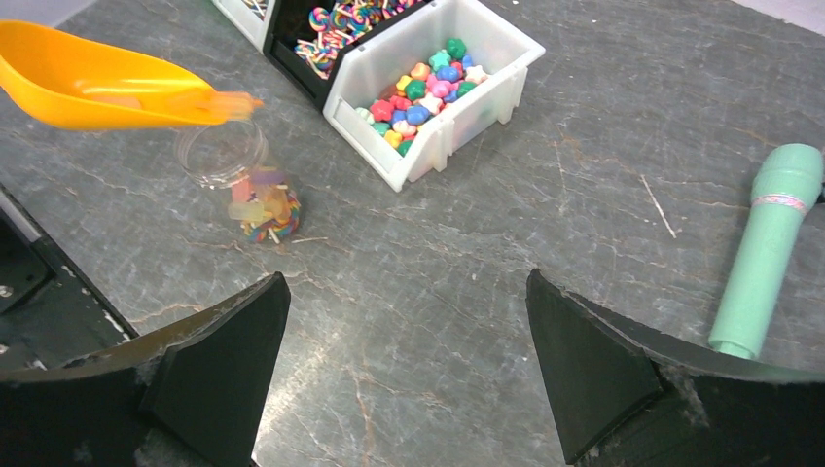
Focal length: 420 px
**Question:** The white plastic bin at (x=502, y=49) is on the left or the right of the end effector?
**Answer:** Right

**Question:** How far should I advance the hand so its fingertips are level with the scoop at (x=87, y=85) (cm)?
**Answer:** 16 centimeters

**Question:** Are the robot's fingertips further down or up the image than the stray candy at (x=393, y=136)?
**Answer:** Down

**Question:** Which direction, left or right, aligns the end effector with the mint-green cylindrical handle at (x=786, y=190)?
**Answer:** Right

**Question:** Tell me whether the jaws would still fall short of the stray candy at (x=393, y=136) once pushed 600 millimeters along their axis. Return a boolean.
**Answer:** False

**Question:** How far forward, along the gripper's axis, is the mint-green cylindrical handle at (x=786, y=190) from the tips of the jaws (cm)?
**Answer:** 17 centimeters

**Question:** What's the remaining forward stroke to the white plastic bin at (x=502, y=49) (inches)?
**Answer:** 13 inches

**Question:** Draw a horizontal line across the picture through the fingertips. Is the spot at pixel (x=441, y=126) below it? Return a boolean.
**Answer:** False

